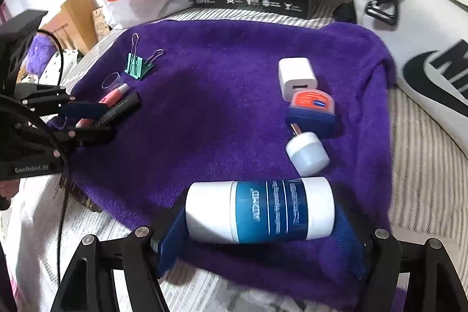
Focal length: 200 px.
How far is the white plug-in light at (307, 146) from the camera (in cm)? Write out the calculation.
Actual size ≈ 2.2 cm
Edges: (289, 157), (319, 140)
Size in the image = √((319 − 289)² + (157 − 140)²) = 34 px
Depth = focal length × actual size / size in the image = 200 × 2.2 / 34 = 12.9 cm
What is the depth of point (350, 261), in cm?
6.5
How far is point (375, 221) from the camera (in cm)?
8.9
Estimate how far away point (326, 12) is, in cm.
27.5
